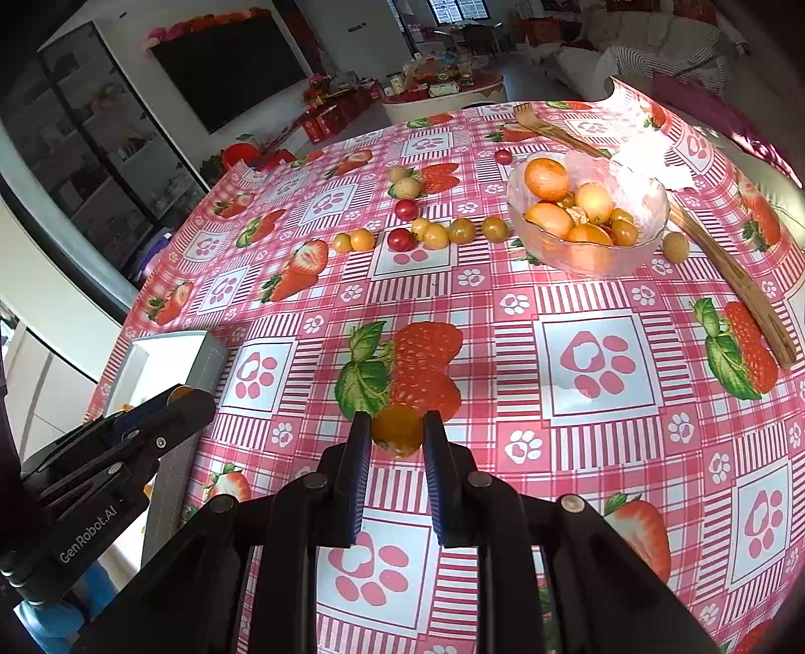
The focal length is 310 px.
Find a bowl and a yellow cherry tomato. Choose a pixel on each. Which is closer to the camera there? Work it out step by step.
Bowl: pixel (586, 216), depth: about 18.5 cm
Yellow cherry tomato: pixel (398, 430), depth: about 11.1 cm
Compare the depths: 11.1 < 18.5
Closer: yellow cherry tomato
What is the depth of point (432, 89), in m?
1.190
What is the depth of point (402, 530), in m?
0.143
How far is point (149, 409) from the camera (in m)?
0.125
